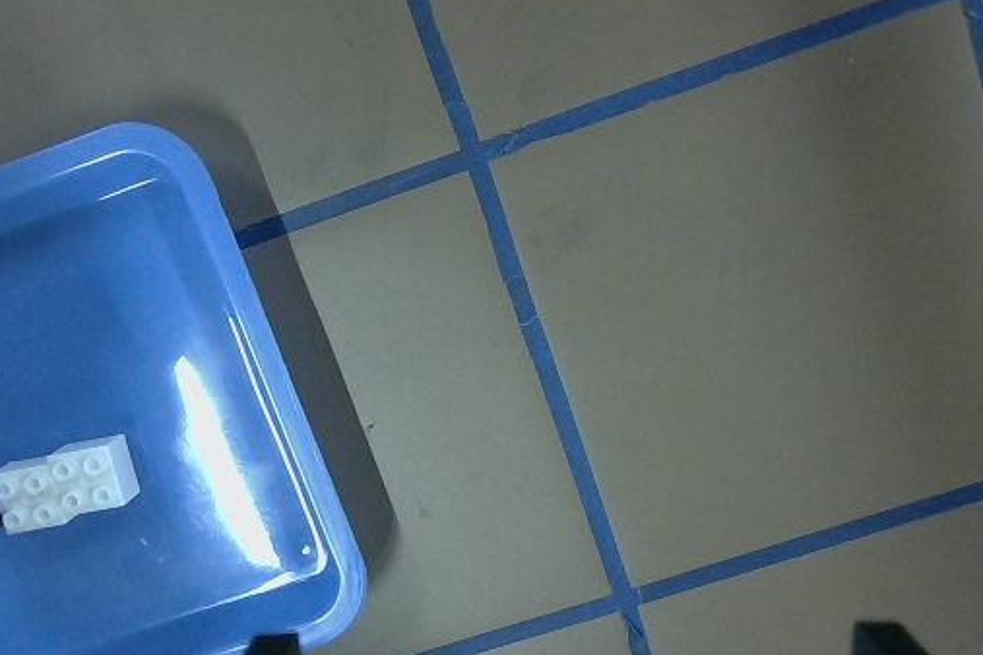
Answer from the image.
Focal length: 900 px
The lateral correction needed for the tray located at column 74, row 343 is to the left.
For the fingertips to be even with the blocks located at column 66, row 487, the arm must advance 0.280 meters.
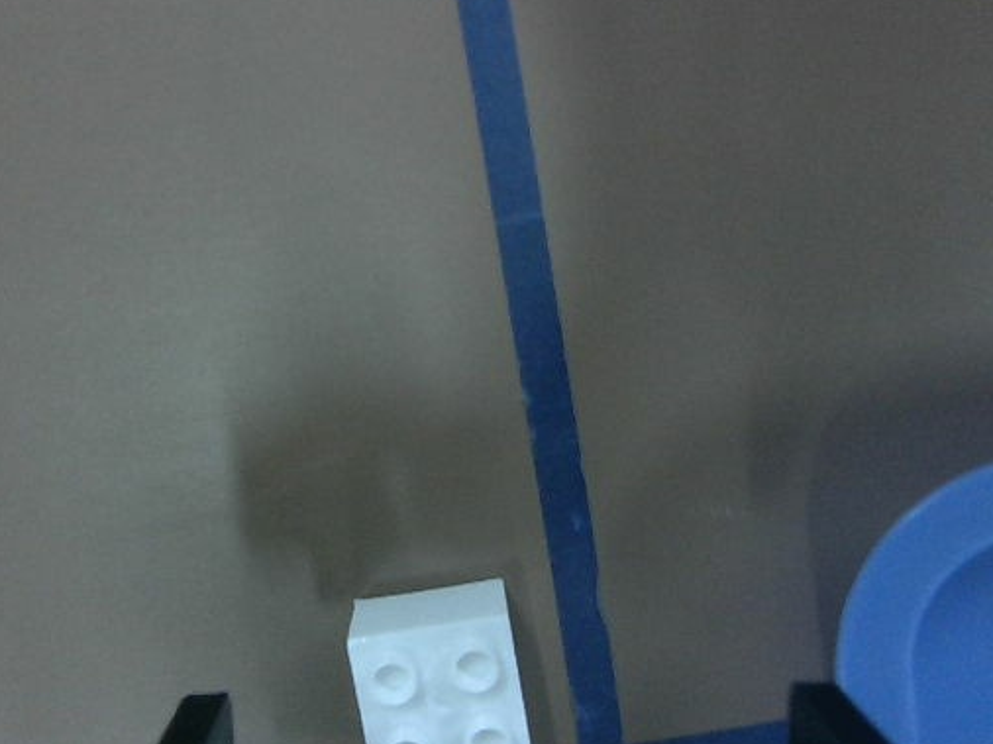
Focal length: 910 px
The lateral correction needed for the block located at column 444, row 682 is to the left.
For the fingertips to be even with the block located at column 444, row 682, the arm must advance 0.016 meters.
